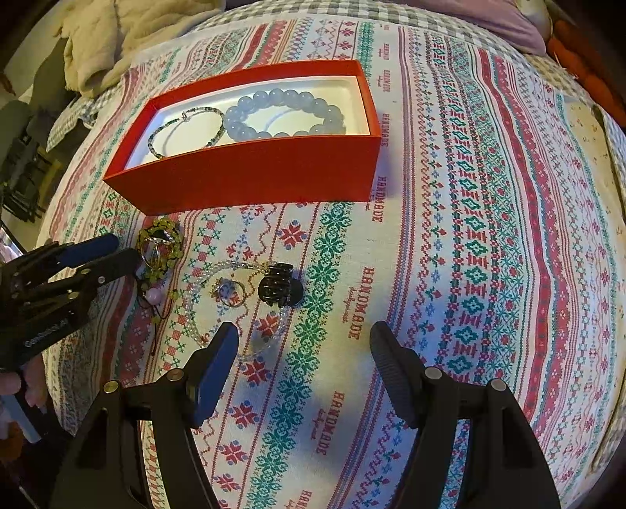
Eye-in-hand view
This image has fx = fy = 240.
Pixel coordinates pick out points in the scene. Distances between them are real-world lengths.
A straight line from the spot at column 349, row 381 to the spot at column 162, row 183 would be 0.172 meters long.
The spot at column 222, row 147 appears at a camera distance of 0.109 meters.
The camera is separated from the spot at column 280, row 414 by 0.123 meters.
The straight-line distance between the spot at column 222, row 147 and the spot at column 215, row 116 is 0.071 meters.
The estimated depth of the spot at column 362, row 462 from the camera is 0.104 meters.
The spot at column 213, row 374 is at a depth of 0.080 meters.
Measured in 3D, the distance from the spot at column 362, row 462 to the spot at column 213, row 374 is 0.104 meters.
